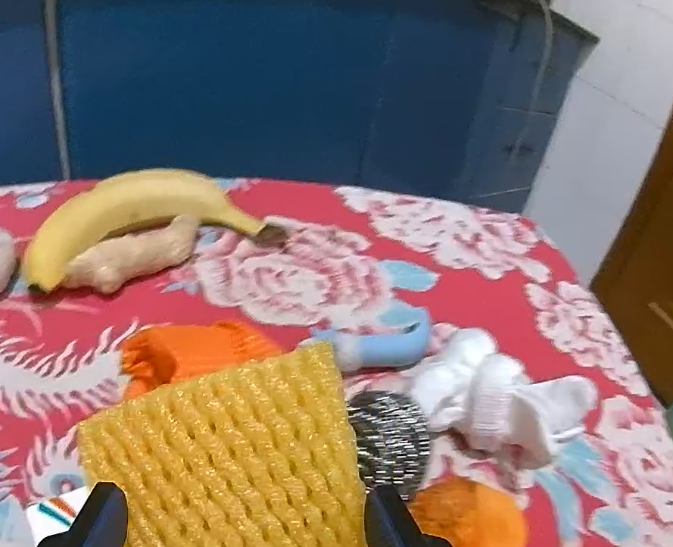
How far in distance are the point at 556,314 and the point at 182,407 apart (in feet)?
0.934

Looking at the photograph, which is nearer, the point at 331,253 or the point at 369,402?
the point at 369,402

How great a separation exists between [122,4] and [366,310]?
0.402m

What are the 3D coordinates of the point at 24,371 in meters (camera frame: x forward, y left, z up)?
(0.185, 0.149, -0.042)

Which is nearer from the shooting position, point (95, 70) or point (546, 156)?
point (95, 70)

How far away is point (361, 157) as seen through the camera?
773mm

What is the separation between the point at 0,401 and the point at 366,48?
0.647 metres

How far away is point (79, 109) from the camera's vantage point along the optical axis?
430 mm

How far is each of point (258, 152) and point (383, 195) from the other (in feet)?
0.968

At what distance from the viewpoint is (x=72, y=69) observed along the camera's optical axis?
0.399m

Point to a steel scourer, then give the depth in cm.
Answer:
[387,436], 15.3 cm

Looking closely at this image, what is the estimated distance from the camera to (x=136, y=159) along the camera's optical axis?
0.513 metres

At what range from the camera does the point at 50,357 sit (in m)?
0.196

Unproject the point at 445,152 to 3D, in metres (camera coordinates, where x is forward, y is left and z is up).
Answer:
(0.926, -0.227, 0.252)

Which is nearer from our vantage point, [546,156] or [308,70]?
[308,70]

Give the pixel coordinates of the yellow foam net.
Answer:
(235, 504)

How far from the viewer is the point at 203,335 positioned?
149 millimetres

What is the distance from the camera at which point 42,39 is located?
357 millimetres

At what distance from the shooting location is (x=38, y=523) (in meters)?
0.115
